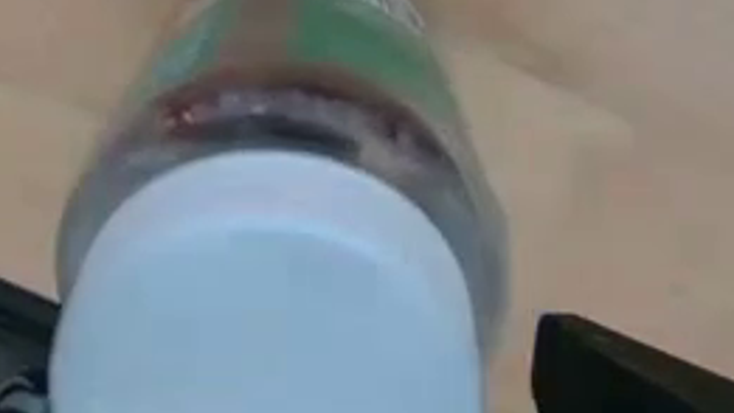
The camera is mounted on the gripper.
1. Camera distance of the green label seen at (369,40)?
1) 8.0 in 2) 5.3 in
2
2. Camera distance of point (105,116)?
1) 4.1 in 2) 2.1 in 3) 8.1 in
3
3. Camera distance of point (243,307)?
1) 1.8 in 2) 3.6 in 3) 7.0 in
2
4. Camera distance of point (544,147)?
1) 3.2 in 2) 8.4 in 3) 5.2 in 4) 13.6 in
2
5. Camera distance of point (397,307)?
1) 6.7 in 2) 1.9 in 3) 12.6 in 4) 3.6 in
4
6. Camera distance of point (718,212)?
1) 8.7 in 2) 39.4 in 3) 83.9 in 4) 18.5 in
1
